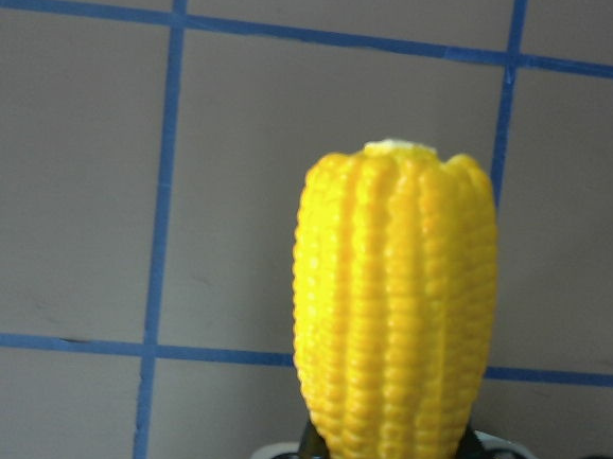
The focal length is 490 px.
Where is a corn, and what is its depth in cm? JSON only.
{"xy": [395, 266], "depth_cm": 10.9}
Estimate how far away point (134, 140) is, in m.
0.349
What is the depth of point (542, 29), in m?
0.363
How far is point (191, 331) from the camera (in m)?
0.360
